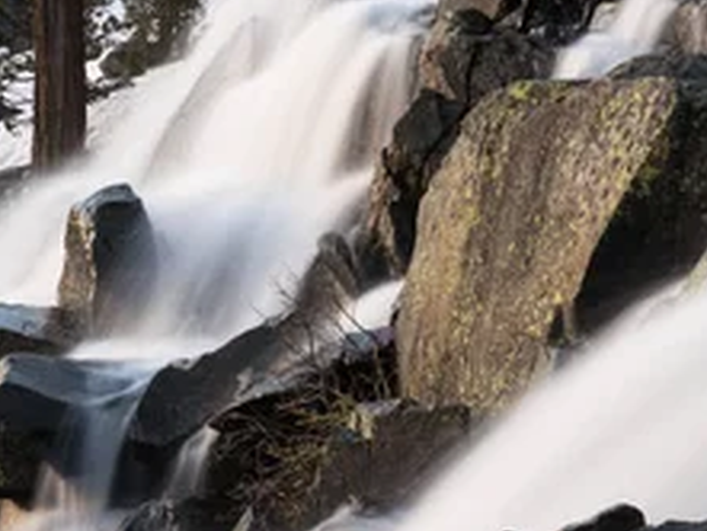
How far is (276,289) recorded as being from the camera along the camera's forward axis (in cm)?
1020

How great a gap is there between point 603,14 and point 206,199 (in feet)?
11.0

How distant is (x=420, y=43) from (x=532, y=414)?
6.78m

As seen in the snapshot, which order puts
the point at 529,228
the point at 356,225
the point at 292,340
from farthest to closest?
the point at 356,225 → the point at 292,340 → the point at 529,228

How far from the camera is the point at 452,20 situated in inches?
472

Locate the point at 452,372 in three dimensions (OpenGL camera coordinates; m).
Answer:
(0.47, -0.50, -7.57)

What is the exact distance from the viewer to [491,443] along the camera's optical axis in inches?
256

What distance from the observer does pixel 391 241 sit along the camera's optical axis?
32.3 ft

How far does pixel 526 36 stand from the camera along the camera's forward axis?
11.3 metres

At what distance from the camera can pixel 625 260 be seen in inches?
273

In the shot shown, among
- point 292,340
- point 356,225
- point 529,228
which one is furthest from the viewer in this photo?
point 356,225

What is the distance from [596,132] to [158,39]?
1664 centimetres

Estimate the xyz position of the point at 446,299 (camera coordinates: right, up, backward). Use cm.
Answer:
(45, -16, -773)

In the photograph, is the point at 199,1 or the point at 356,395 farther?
the point at 199,1

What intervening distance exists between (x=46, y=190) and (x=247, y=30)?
98.4 inches

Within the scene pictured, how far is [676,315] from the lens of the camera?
6.33 metres

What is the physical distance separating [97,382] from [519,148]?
3070 mm

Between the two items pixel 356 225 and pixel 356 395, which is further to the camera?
pixel 356 225

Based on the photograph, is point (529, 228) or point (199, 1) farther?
point (199, 1)

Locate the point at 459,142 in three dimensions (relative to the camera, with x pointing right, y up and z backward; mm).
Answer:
(531, 618, -8067)

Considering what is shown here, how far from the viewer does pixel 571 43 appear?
11.4 m

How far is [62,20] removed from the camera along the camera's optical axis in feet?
55.1

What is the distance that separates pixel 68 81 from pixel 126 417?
855 cm
